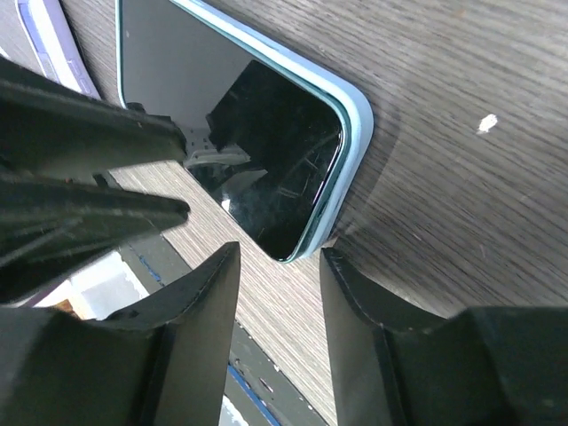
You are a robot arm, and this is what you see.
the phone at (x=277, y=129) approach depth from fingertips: 1.9cm
